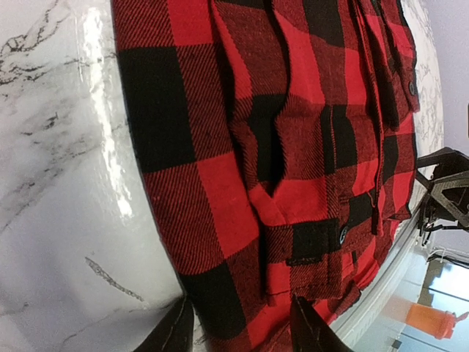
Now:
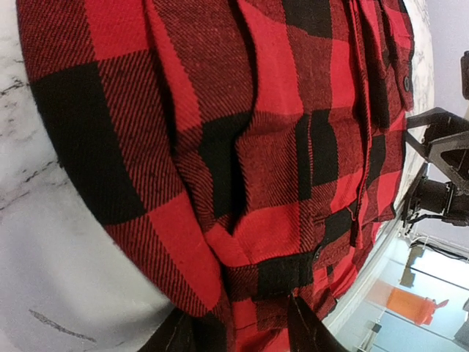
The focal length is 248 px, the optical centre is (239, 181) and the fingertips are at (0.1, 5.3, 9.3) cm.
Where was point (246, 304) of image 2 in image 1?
[281, 268]
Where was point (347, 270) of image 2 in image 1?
[369, 264]
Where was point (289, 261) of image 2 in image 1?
[319, 226]
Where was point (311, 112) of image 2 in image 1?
[332, 105]
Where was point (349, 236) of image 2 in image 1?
[370, 223]
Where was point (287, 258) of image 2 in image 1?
[317, 223]
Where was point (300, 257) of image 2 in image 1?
[328, 223]
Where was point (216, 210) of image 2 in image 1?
[259, 174]
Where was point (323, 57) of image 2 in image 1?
[338, 62]
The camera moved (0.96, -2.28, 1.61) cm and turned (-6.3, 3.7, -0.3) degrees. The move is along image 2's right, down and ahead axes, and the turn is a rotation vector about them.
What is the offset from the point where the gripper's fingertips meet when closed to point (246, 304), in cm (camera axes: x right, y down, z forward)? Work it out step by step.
Match in image 1: (281, 268)
Lens distortion: too large to triangulate
Depth by eye ≈ 9.1 cm
Right of the camera ≈ 0.3 cm
Down from the camera ≈ 4.9 cm
From the fingertips = (right, down, depth) - fingertips = (0.3, 4.9, 9.1) - (0.1, 5.3, 9.3) = (0.2, -0.4, -0.2) cm
Would the fingertips close on that exact spot? yes
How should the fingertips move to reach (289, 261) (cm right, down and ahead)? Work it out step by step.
Match in image 1: (319, 226)
Lens distortion: small
Corrected for the turn = (319, 226) rotated by (6.3, -3.7, 0.3) degrees = (301, 198)
Parallax in y = 198 - 261 = -63 px
Pixels from centre = 198 - 181 = 17 px
Depth = (focal length · move down - pixels from centre · move ahead) / parallax = (248 · (-2.28) - 17 · 1.61) / (-63) = (-565.44 - 27.37) / (-63) = -592.81 / (-63) = 9.4 cm
Right of the camera ≈ 2.0 cm
Down from the camera ≈ 3.2 cm
From the fingertips = (right, down, depth) - fingertips = (2.0, 3.2, 9.4) - (0.1, 5.3, 9.3) = (1.9, -2.1, 0.1) cm
Would the fingertips close on that exact spot? no
